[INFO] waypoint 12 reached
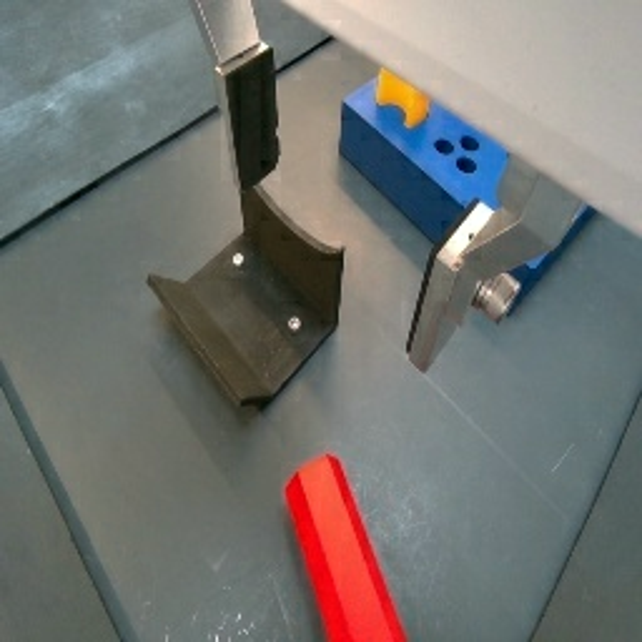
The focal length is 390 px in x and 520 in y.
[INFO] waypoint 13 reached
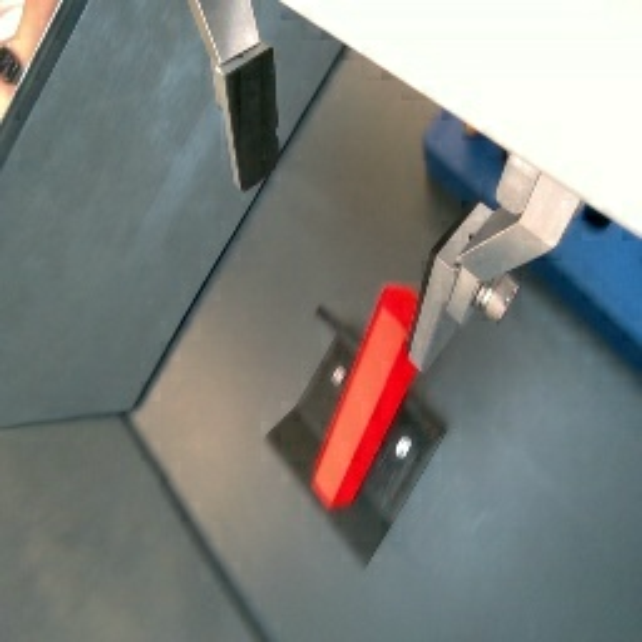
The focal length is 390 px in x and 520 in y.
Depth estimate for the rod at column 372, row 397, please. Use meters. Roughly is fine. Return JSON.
{"estimate_m": 0.27}
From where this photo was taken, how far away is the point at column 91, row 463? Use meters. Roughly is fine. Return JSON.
{"estimate_m": 0.42}
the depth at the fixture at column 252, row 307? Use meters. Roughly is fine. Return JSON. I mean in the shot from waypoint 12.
{"estimate_m": 0.34}
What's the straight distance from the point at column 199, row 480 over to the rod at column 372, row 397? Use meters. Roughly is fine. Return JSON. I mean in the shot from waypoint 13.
{"estimate_m": 0.24}
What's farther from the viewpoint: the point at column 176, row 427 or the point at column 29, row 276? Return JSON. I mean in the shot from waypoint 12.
{"estimate": "point at column 29, row 276"}
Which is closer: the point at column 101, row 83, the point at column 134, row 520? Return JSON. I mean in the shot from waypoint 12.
{"estimate": "point at column 134, row 520"}
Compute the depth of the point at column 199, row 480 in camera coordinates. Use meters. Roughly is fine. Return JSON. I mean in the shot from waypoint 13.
{"estimate_m": 0.42}
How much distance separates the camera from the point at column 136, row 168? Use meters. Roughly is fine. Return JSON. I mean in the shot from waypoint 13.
{"estimate_m": 0.40}
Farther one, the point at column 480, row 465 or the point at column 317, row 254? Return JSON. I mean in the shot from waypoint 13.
{"estimate": "point at column 317, row 254"}
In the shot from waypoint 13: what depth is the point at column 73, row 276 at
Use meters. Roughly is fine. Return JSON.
{"estimate_m": 0.41}
